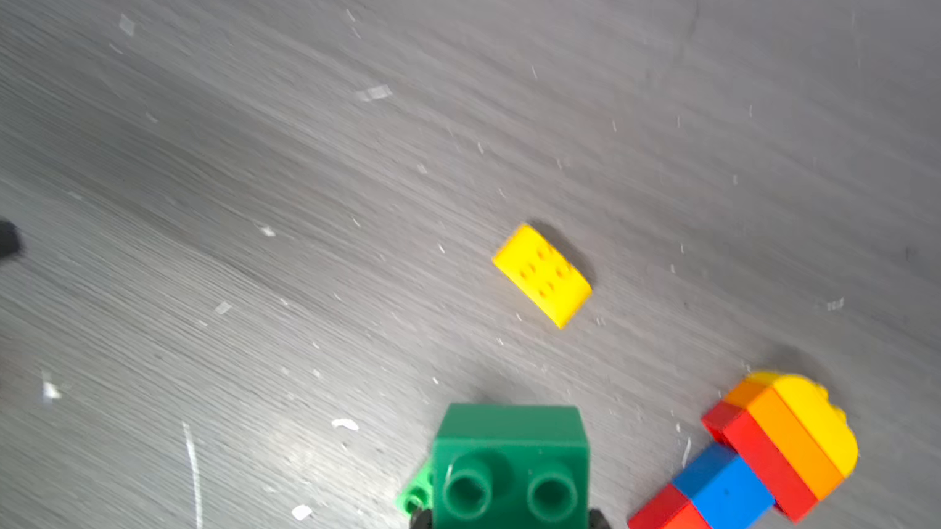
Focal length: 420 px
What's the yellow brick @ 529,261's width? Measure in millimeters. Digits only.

32

